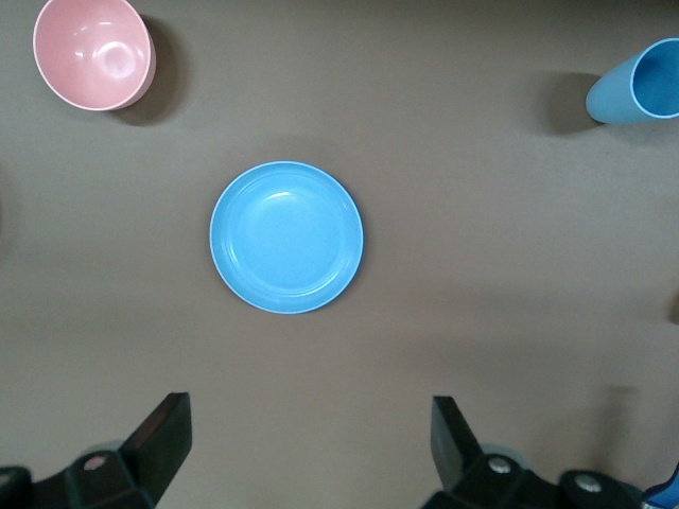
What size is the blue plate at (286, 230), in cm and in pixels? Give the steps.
Actual size ≈ 20.0 cm
Opposite edges: (286, 161), (286, 313)
Size in the image = 313 - 161 = 152 px
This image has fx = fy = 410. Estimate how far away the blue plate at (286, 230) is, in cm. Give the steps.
Depth = focal length * actual size / size in the image = 410 * 20.0 / 152 = 53.9 cm
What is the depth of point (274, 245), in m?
0.549
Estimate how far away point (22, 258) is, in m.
0.565
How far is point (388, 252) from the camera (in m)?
0.553
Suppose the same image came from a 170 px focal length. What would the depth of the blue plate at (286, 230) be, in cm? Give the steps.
Depth = focal length * actual size / size in the image = 170 * 20.0 / 152 = 22.4 cm
